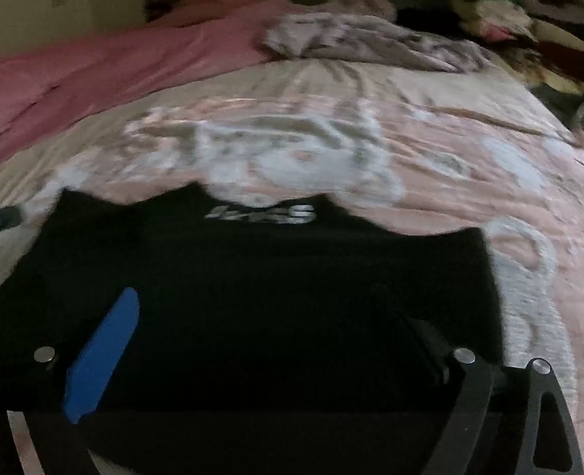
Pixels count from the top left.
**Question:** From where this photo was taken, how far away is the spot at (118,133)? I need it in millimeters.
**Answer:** 493 millimeters

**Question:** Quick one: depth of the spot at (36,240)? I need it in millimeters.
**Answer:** 251 millimeters

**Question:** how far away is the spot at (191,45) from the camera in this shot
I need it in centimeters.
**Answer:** 74.1 centimeters

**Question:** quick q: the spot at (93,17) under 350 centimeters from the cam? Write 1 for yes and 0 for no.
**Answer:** 1

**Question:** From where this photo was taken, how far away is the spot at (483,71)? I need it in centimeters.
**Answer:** 69.4 centimeters

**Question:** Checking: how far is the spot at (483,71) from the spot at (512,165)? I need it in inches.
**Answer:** 22.6 inches

